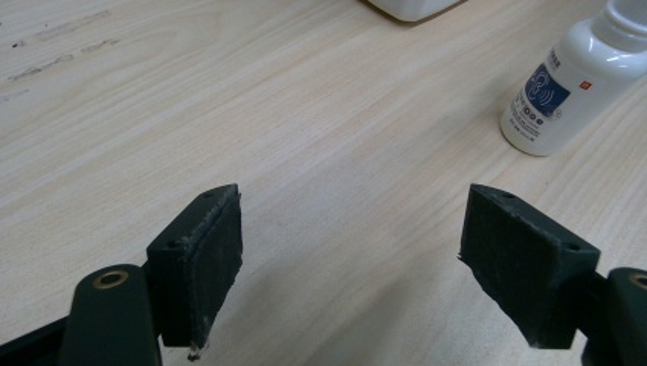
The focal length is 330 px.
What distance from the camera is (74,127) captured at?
0.148 m

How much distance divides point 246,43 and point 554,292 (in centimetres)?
17.8

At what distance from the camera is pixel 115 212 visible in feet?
0.424

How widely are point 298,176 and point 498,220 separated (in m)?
0.083

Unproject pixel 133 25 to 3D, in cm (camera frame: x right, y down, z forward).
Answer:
(-10.7, -8.9, 18.5)

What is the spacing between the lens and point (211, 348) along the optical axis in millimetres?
109

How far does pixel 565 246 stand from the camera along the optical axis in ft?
0.214

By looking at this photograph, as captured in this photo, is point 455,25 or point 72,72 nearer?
point 72,72

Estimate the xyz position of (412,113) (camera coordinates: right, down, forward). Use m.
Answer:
(0.045, -0.035, 0.166)

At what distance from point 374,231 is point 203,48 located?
0.135 metres

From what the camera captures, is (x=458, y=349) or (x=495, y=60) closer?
(x=458, y=349)

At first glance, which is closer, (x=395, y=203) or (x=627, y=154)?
(x=395, y=203)

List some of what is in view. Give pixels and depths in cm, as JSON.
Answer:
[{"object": "bottle", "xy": [569, 84], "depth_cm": 12.3}]

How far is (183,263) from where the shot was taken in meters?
0.063

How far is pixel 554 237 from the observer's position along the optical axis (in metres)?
0.068

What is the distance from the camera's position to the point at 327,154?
0.491ft

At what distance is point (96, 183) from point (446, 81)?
0.572 ft

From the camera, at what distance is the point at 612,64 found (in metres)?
0.112
